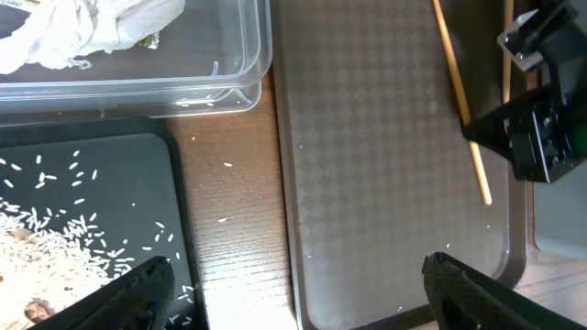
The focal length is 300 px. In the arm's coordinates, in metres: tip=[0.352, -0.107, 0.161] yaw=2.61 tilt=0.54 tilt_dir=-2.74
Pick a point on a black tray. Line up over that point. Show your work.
Black tray: pixel (135, 196)
Going straight down, the gripper lands at: (227, 198)
Offset right in the picture ≈ -0.071 m
Offset up in the picture ≈ 0.004 m
Picture right, in the arm's axes = (cos(yaw), sin(yaw)) = (cos(2.61), sin(2.61)) = (-0.862, 0.507)
Picture up, in the arm's axes = (-sin(yaw), cos(yaw)) = (-0.507, -0.862)
Move = offset right × picture right + offset up × picture up = -0.071 × (-0.862, 0.507) + 0.004 × (-0.507, -0.862) = (0.059, -0.039) m
New position = tip + move = (0.352, -0.107) + (0.059, -0.039) = (0.411, -0.146) m
Distance to move = √(0.059² + (-0.039)²) = 0.071 m
Lined up to begin with (within 0.02 m)? 0.071 ≥ 0.02, so no
